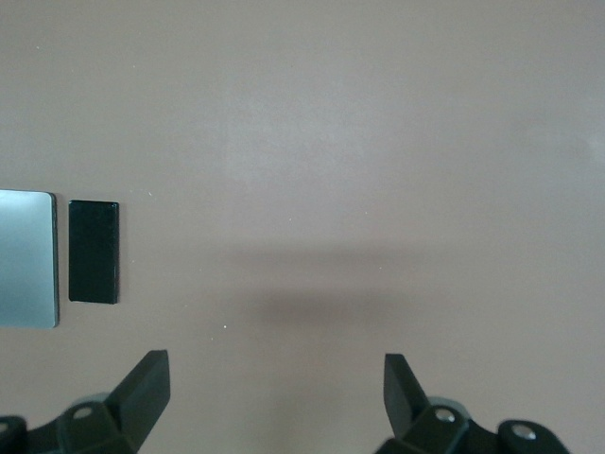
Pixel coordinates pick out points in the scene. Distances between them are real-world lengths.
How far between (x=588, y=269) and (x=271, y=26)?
23.76 inches

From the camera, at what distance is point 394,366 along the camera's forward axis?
0.445 ft

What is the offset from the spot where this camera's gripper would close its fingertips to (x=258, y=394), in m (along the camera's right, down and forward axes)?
(-0.064, 0.207, 0.421)

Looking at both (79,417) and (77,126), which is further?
(77,126)

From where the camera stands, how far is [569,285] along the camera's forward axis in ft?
1.853

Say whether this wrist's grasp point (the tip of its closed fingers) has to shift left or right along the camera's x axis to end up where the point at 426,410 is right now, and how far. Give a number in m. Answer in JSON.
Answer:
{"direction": "right", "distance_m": 0.048}

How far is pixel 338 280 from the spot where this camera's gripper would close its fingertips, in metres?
0.406

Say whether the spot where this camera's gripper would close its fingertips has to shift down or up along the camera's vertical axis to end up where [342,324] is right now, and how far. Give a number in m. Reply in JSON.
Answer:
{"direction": "down", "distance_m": 0.091}

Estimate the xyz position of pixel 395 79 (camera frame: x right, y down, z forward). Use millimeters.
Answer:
(132, -216, 530)

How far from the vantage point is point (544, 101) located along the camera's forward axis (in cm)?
53.3

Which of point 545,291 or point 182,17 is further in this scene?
point 545,291

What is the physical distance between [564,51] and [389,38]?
0.255 m

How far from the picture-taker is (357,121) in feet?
1.761

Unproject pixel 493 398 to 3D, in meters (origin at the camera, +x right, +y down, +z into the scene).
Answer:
(0.305, 0.275, 0.585)

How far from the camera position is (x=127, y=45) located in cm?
52.5

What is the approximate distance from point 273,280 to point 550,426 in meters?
0.509

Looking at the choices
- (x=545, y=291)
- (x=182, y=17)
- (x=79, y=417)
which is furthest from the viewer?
(x=545, y=291)

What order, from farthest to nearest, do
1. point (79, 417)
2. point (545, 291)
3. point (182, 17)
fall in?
1. point (545, 291)
2. point (182, 17)
3. point (79, 417)

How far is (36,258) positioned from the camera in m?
0.553

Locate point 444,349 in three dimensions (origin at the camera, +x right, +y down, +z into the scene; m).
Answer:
(0.221, 0.191, 0.576)

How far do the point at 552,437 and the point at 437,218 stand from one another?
0.482 m

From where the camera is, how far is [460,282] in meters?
0.564

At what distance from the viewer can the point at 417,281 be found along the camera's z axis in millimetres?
564

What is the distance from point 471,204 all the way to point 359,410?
36.9 cm

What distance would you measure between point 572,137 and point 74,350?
0.834m

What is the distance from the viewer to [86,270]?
0.554 meters
